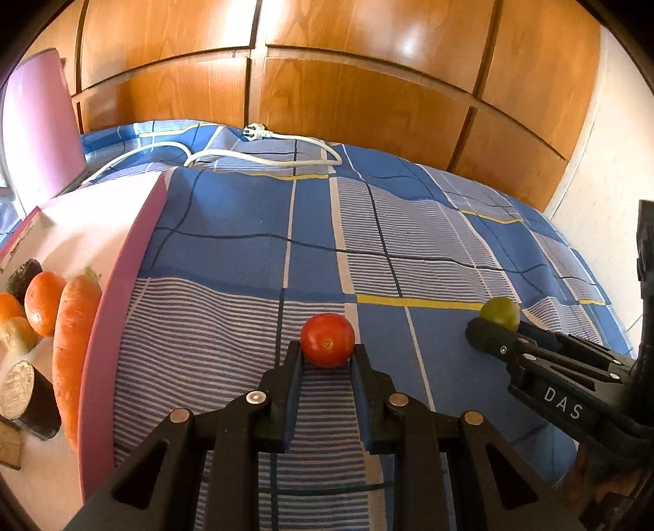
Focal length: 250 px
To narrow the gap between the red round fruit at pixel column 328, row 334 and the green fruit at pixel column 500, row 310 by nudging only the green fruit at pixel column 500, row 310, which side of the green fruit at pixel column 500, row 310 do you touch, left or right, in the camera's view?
right
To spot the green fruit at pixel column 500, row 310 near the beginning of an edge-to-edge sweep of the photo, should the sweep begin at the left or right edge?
right
